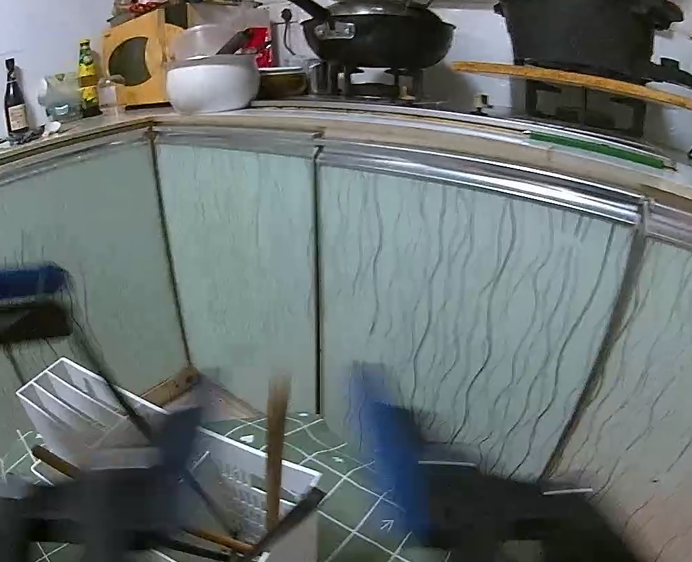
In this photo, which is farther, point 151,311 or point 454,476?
point 151,311

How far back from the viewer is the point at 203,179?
76.5 centimetres

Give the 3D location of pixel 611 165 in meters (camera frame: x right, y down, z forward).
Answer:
(0.292, -0.120, 0.375)

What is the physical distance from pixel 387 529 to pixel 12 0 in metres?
1.56

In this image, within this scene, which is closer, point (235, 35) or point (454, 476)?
point (454, 476)

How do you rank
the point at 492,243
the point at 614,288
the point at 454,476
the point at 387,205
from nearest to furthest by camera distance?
1. the point at 454,476
2. the point at 614,288
3. the point at 492,243
4. the point at 387,205

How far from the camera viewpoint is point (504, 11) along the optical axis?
0.62 m

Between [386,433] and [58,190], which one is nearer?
[386,433]

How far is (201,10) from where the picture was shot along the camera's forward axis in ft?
2.92

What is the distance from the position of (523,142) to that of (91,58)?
1300mm

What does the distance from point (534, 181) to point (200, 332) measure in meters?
0.84

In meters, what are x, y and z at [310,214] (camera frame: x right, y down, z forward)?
(-0.054, -0.103, 0.643)

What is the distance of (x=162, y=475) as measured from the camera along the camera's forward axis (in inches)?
2.89

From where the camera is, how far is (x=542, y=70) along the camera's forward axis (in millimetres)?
517

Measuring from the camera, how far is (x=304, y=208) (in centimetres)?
64.6

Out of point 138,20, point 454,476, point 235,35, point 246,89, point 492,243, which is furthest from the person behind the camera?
point 138,20

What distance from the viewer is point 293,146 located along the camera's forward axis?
60.9cm

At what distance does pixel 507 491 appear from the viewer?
7.1cm

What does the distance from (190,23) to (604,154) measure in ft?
3.24

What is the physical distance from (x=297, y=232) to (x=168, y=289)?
0.48 m

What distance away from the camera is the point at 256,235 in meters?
0.73

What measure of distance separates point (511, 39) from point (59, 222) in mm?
936

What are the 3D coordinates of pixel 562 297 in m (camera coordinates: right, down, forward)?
(0.262, 0.019, 0.457)
